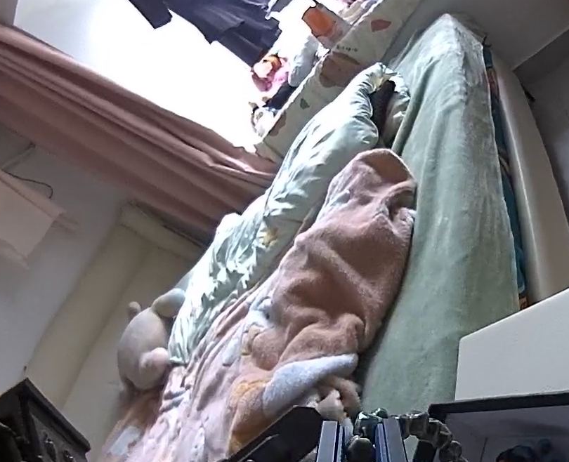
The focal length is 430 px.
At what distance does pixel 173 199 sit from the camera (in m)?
2.314

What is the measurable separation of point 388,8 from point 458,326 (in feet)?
4.791

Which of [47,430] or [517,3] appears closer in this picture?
[47,430]

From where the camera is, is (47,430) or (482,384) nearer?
(47,430)

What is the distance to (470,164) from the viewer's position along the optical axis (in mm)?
573

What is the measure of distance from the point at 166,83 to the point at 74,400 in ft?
5.495

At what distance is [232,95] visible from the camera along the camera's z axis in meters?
2.435

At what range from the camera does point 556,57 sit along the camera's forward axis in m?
1.308

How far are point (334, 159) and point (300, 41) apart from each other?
1.829 m

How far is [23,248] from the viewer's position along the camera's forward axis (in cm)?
205.6

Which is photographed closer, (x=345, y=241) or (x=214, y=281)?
(x=345, y=241)

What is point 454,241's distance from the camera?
1.466ft

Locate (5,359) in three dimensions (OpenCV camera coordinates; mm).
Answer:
(-1488, 561, 1852)

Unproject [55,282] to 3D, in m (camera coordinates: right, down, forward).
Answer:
(-1.278, 0.216, 2.154)

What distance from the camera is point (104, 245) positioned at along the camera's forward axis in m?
2.416

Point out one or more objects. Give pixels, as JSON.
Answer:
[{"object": "bead bracelet", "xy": [442, 446]}]

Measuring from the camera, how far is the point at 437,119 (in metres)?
0.696

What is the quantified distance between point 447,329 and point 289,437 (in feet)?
0.818
